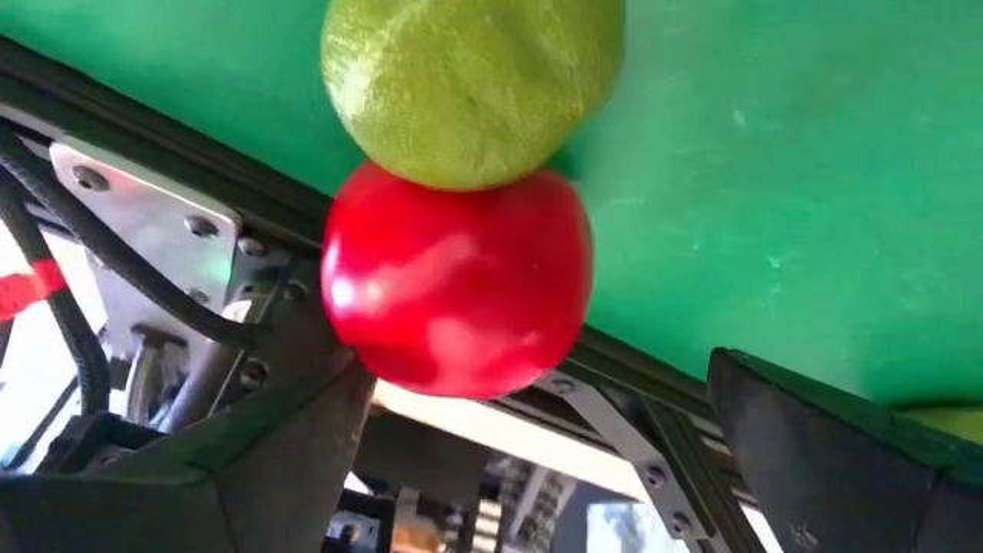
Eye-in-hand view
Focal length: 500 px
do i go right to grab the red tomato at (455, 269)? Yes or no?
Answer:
No
